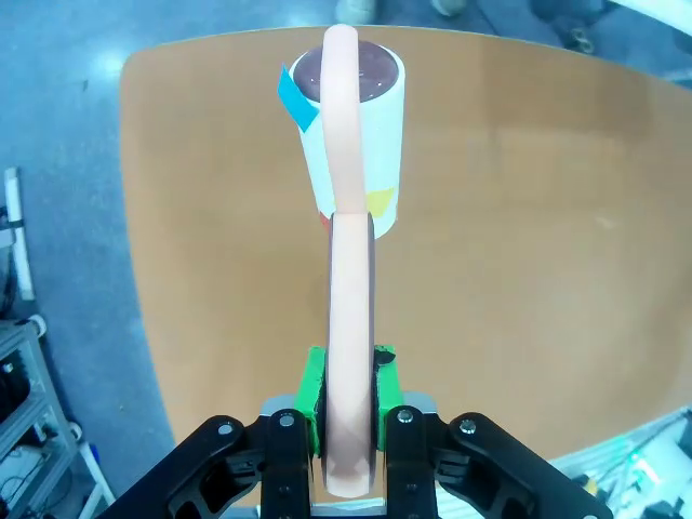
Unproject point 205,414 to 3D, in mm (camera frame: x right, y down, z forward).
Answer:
(-172, 184, 440)

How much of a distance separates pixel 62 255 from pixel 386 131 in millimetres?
1410

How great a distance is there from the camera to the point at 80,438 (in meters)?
1.295

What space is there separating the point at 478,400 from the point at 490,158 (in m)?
0.305

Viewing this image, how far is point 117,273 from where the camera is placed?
3.830 ft

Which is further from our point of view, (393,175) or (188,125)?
(188,125)

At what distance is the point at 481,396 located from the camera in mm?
473

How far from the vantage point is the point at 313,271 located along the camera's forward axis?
414 mm

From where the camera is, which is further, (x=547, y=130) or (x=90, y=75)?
(x=90, y=75)

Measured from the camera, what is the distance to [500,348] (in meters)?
0.460

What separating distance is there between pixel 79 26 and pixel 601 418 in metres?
1.716

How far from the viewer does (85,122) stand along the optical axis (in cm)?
103.6

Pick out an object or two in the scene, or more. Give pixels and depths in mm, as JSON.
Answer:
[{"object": "lint roller", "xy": [378, 151], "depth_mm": 150}, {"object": "smooth peach plastic handle", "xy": [348, 325], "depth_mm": 135}]

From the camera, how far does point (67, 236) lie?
3.664ft

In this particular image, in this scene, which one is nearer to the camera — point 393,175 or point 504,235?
point 393,175

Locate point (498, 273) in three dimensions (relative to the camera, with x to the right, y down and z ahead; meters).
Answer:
(0.180, 0.009, 0.436)

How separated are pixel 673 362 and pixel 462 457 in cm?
70.9

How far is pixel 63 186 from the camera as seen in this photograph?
1.076 metres
